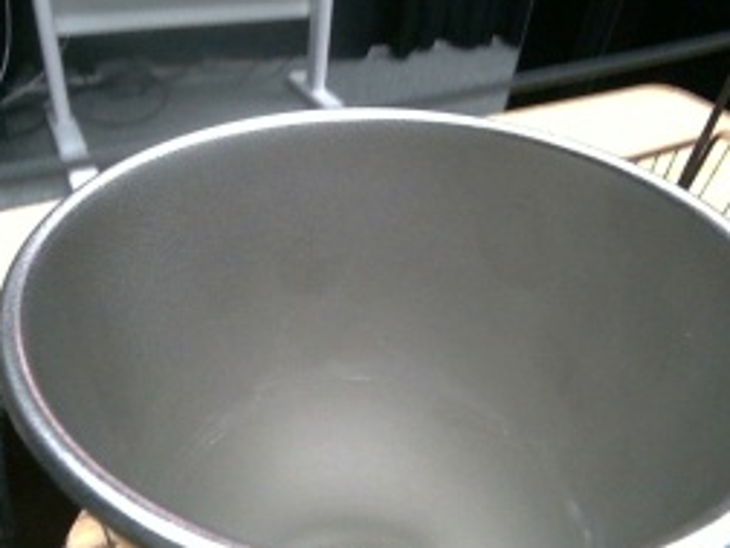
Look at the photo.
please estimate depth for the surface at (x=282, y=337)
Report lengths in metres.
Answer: 0.11 metres
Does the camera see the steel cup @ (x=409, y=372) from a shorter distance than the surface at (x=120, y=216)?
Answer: nope
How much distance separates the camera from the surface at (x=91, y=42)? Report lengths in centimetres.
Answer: 181 centimetres
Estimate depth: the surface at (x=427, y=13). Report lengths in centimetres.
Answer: 219 centimetres
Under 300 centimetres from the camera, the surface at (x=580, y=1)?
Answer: yep
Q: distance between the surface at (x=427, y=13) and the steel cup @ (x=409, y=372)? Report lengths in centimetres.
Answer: 227 centimetres
